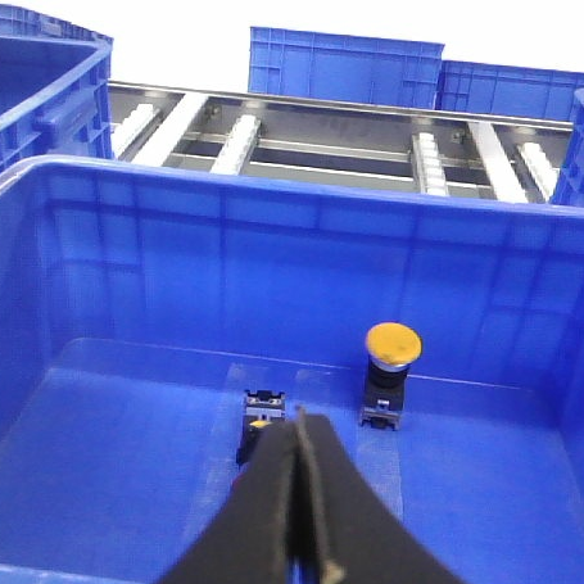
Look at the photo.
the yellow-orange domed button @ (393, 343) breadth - 37 millimeters
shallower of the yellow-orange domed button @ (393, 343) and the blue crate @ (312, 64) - The yellow-orange domed button
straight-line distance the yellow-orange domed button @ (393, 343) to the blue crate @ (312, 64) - 866 millimeters
